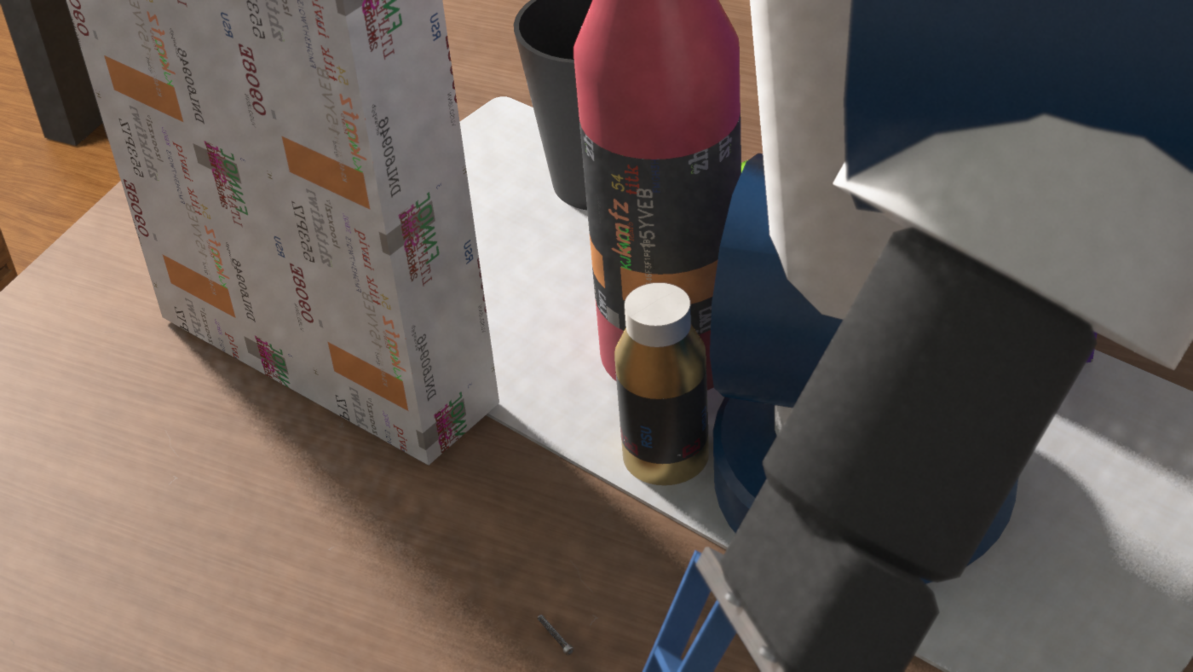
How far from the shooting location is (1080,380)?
895 millimetres

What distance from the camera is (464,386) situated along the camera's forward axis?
879mm

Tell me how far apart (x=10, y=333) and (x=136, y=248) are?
9.1cm

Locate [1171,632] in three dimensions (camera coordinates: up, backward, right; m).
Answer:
(-0.129, -0.774, 0.251)

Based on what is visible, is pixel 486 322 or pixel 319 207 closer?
pixel 319 207

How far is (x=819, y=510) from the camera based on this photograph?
1.235 feet

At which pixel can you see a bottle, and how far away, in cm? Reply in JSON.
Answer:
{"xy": [661, 387], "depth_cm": 81.7}

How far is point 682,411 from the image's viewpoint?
0.830 metres

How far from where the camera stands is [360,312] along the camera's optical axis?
83.7cm

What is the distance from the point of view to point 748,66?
1.134 meters

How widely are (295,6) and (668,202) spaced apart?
0.649 ft

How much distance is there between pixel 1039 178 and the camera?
34.9 centimetres

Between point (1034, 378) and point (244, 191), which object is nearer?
point (1034, 378)

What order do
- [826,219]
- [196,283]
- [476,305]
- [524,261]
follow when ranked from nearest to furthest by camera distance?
[826,219]
[476,305]
[196,283]
[524,261]

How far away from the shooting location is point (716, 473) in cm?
83.5

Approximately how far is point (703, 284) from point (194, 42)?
0.264 meters

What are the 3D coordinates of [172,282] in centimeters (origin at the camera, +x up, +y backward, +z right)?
(2.8, -94.7, -22.7)

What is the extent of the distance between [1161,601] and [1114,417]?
0.117 meters
